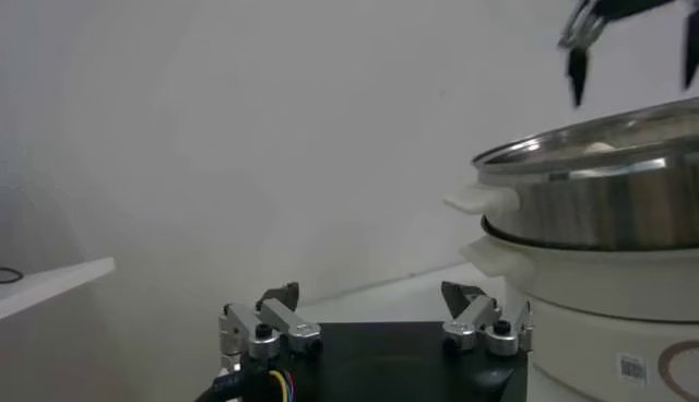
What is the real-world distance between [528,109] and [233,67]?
21.24 inches

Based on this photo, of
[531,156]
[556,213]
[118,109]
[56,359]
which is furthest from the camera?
[56,359]

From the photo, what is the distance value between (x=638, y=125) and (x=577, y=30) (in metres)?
0.17

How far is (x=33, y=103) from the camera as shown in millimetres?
635

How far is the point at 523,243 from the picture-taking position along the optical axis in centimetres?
31.0

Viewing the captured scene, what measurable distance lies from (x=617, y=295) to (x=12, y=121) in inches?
36.12

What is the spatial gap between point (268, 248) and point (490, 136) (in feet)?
1.54

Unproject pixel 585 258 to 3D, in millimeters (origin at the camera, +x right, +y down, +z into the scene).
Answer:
(175, 40, 267)

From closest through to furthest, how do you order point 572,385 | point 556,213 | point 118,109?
1. point 556,213
2. point 572,385
3. point 118,109

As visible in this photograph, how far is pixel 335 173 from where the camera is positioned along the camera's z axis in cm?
66.8

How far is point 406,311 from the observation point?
22.42 inches

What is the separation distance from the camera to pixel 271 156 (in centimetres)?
66.0

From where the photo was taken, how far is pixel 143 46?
623 mm

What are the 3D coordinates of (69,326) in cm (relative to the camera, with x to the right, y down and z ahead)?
(-56.4, 24.2, 70.6)

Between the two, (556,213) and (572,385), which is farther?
(572,385)

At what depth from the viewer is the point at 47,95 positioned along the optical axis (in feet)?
2.08

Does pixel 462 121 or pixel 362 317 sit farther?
pixel 462 121

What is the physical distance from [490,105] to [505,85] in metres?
0.04

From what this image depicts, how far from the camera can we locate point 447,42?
0.64 meters

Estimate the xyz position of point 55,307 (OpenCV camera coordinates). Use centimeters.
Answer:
(-58.6, 20.2, 69.8)

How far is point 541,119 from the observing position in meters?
0.66

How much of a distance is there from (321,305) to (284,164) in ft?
0.89

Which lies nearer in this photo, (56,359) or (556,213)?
(556,213)
